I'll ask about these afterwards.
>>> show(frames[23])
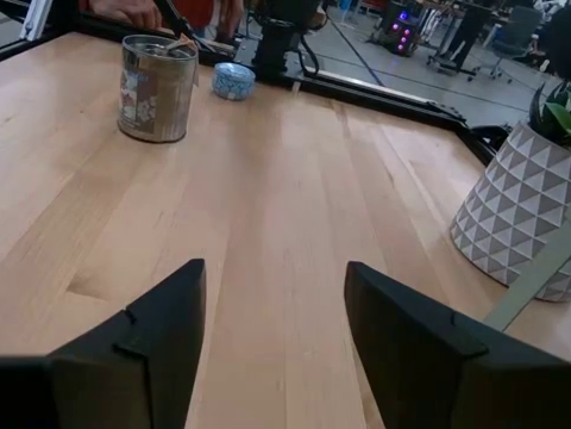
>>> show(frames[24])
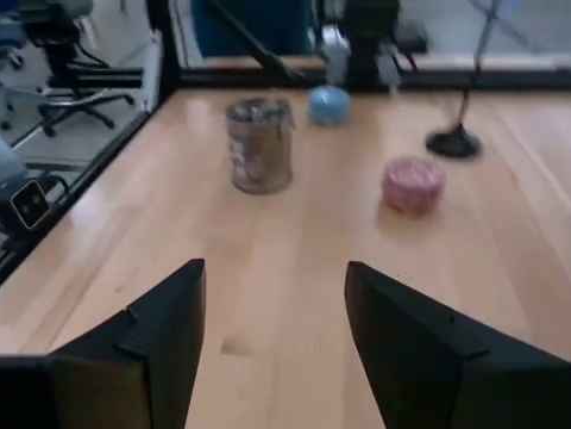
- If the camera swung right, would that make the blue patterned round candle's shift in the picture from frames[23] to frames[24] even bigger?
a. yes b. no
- b.
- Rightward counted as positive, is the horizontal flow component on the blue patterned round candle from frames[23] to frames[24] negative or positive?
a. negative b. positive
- b.
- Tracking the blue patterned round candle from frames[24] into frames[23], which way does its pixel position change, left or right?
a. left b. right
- a.
